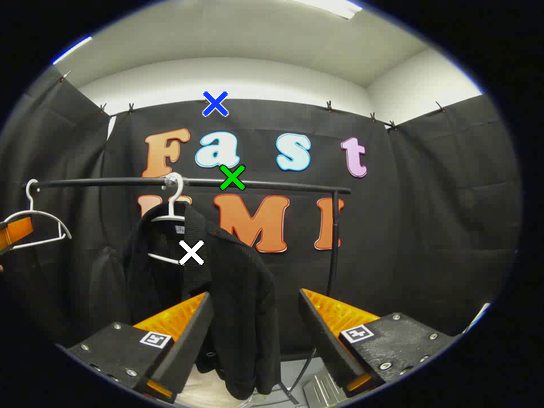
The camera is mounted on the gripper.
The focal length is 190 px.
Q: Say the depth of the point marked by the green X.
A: Roughly 0.934 m.
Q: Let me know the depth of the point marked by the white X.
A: I'd estimate 0.257 m.
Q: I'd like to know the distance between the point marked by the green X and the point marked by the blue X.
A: That's roughly 0.627 m.
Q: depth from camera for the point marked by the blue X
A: Maybe 0.993 m.
